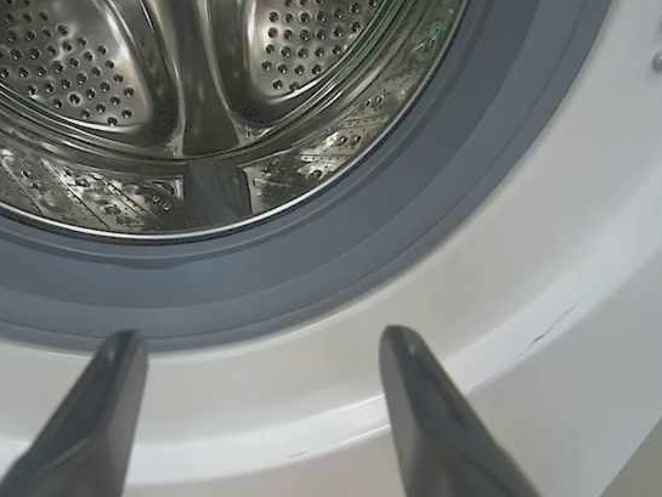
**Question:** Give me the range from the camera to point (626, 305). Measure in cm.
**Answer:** 29.9 centimeters

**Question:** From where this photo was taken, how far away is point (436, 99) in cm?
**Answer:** 27.9 centimeters

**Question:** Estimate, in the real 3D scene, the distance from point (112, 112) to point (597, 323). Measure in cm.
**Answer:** 45.4 centimeters

